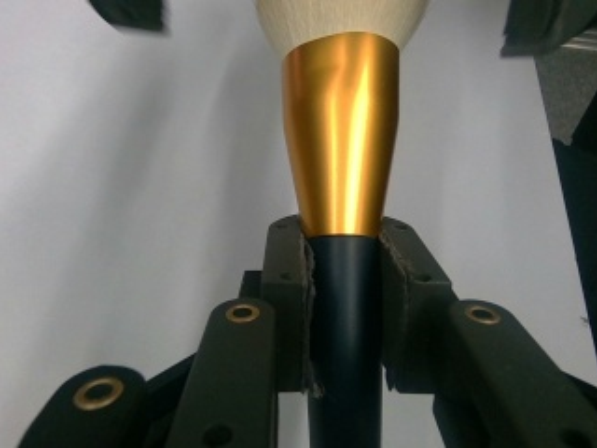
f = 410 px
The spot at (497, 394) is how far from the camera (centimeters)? The spot at (497, 394) sits about 4.9 cm away.
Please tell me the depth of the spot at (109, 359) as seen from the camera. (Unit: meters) 0.144 m, roughly.
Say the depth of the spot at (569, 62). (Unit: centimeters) It's roughly 117.1 cm from the lens.
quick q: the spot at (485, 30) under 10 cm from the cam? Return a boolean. False
